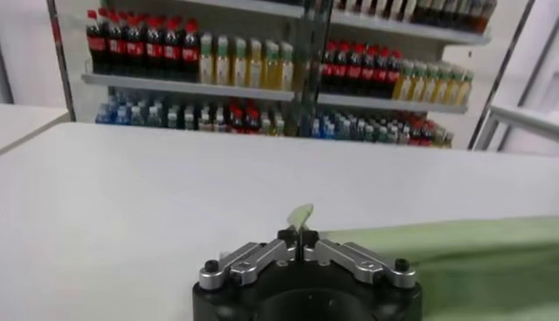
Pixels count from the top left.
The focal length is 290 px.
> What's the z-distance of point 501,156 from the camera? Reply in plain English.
Relative to the camera, point 501,156 sits at a depth of 0.650 m.
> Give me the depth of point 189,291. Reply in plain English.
By my estimate, point 189,291 is 0.228 m from the camera.
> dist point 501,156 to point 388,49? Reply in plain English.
Measured point to point, point 501,156 and point 388,49 are 1.079 m apart.
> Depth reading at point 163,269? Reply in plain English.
Looking through the camera, point 163,269 is about 0.244 m away.
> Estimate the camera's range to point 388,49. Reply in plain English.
The distance between the camera and point 388,49 comes out to 1.541 m.
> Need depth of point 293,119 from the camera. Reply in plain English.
Along the camera's viewing axis, point 293,119 is 1.377 m out.
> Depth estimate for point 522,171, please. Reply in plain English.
Point 522,171 is at a depth of 0.580 m.
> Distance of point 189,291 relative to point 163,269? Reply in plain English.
distance from point 163,269 to point 189,291 is roughly 0.033 m
